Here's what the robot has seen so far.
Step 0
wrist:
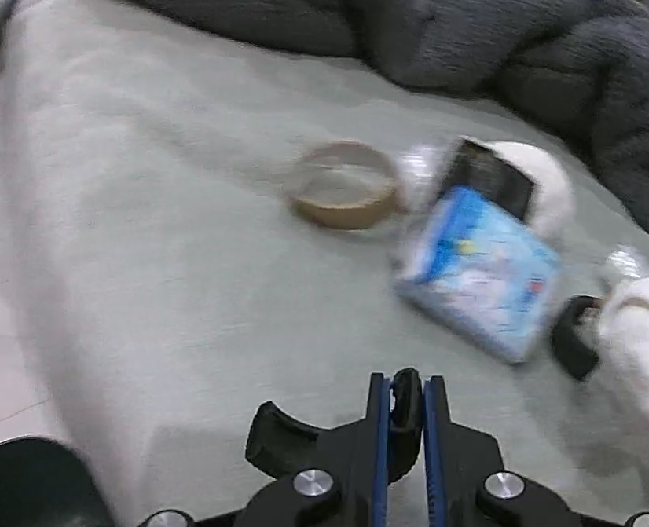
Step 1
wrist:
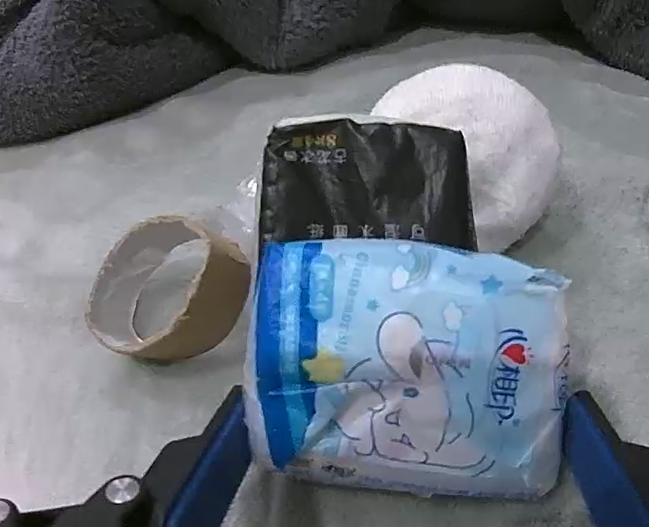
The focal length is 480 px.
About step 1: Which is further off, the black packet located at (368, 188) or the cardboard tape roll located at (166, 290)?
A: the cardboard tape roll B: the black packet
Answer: A
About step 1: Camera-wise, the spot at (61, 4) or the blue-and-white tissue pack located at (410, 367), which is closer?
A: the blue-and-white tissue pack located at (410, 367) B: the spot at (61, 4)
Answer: A
